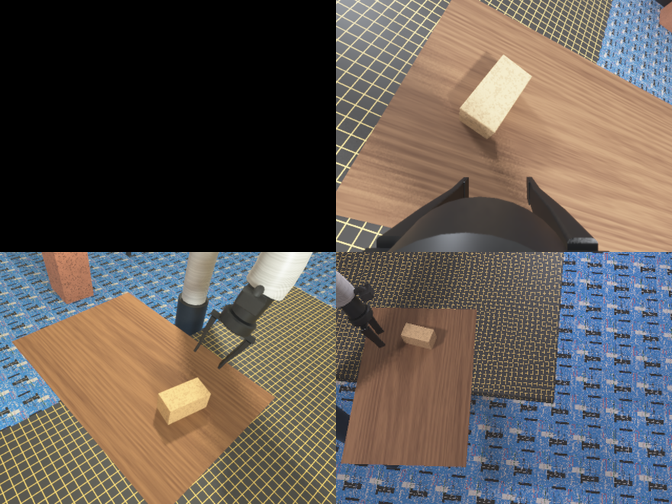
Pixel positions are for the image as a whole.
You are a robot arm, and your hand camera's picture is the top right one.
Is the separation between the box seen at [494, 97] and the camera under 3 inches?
no
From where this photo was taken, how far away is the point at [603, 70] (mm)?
314 millimeters
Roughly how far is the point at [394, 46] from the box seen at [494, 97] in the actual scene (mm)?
158 millimeters
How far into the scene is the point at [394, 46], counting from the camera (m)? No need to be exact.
0.21 meters
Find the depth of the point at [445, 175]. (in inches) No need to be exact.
7 inches
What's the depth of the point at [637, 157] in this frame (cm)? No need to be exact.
29 centimeters
